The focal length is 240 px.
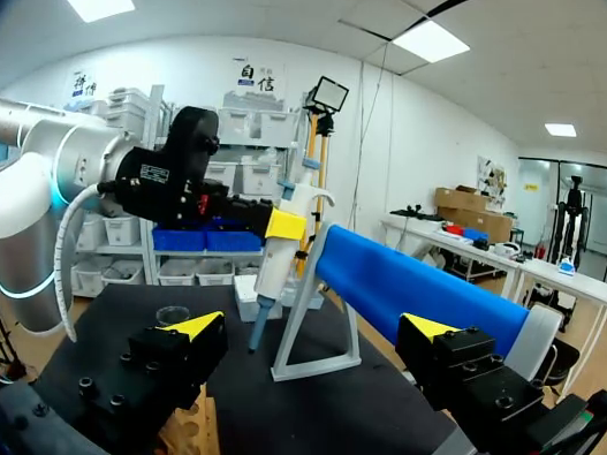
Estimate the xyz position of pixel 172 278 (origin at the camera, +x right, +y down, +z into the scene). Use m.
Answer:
(-1.035, 0.391, 1.684)

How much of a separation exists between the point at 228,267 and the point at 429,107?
3.194 m

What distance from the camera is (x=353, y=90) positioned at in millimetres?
2387

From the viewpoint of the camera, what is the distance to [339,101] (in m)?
1.627

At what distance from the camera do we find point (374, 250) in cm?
22.7

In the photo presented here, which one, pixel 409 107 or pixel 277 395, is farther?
pixel 409 107

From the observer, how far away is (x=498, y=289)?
234.1 cm

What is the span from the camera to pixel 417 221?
204.1 centimetres

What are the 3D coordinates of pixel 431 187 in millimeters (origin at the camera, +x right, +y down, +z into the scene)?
(1742, -560, 2969)

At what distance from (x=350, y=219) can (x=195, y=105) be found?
202.0 centimetres

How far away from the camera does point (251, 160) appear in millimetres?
1677

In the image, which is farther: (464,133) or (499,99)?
(464,133)

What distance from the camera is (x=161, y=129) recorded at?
1.670 meters

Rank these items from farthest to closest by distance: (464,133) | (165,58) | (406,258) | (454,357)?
(464,133), (165,58), (406,258), (454,357)

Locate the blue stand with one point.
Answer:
[424,289]

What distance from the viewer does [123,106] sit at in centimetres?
131.1

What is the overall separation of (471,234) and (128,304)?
84.41 inches

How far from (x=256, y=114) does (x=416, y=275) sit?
1843mm
